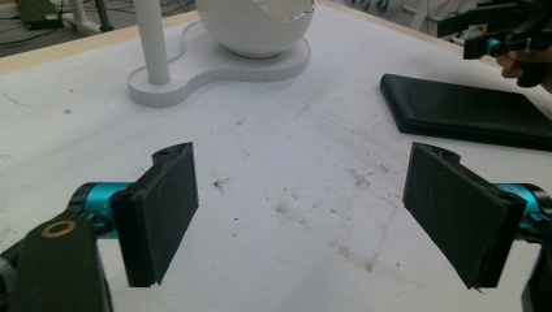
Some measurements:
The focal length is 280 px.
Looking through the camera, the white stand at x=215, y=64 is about 31.4 cm away.
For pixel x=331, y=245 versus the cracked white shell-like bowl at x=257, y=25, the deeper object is the cracked white shell-like bowl at x=257, y=25.
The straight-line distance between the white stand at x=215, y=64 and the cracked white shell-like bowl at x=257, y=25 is 6.3 cm.
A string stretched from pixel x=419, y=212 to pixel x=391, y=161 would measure 16.8 cm.
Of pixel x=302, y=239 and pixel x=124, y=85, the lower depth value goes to pixel x=302, y=239.
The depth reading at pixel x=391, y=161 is 26.0 cm.
